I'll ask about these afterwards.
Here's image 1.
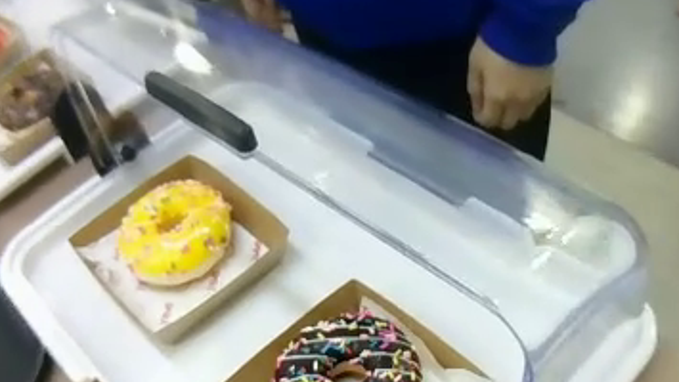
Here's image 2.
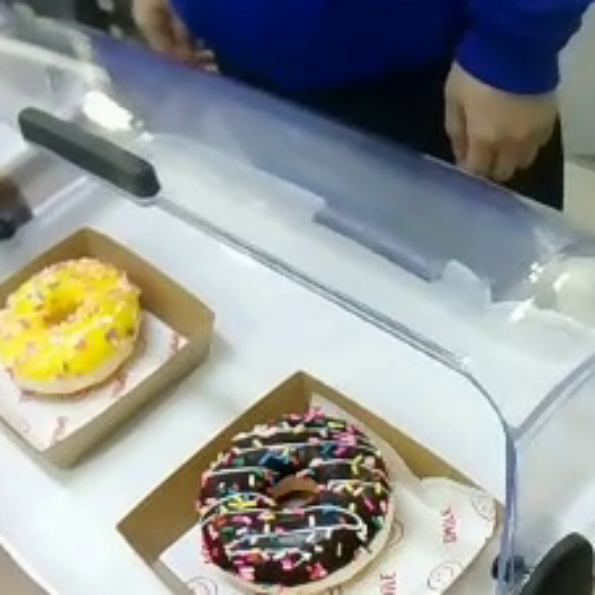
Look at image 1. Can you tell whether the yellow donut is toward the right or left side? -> left
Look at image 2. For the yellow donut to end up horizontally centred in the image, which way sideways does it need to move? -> right
